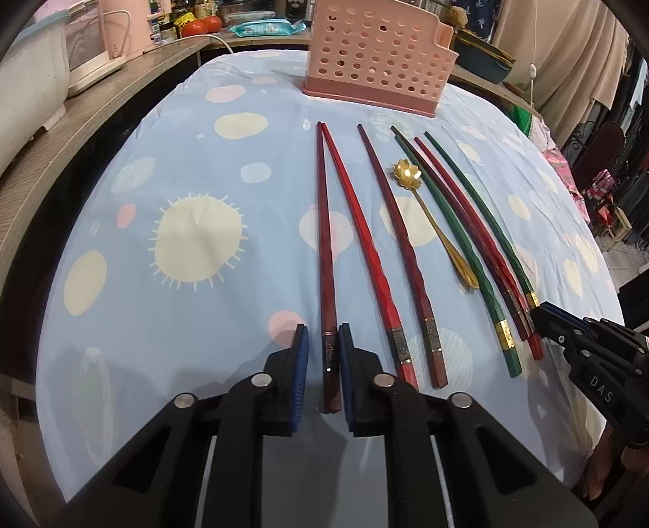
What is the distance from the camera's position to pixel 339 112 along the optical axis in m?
0.241

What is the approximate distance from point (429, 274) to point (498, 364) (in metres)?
0.077

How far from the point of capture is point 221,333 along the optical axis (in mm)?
117

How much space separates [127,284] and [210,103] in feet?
0.733

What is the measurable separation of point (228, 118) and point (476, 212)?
0.815 feet

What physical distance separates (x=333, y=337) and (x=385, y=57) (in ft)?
0.964

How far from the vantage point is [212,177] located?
169mm

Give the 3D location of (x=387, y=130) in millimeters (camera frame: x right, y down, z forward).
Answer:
(66, -140, 236)

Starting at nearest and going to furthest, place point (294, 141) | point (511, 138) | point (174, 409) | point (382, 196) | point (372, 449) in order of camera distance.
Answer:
point (174, 409) < point (372, 449) < point (382, 196) < point (294, 141) < point (511, 138)

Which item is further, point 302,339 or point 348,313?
point 348,313

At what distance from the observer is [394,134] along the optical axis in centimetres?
23.5

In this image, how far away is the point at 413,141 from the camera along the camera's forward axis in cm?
23.4

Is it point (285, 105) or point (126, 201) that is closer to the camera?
point (126, 201)

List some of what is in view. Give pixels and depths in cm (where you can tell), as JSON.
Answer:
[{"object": "blue cloth", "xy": [189, 228], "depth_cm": 14.4}, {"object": "pink perforated utensil holder", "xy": [376, 57], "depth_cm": 21.6}, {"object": "gold flower spoon", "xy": [407, 175], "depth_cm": 18.9}, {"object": "wooden counter", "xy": [73, 132]}]

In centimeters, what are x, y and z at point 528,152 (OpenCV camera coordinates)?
(37.1, -20.2, 31.8)

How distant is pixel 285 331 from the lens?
0.123 meters

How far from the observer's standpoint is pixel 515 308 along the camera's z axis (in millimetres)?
144

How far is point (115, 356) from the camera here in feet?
0.322
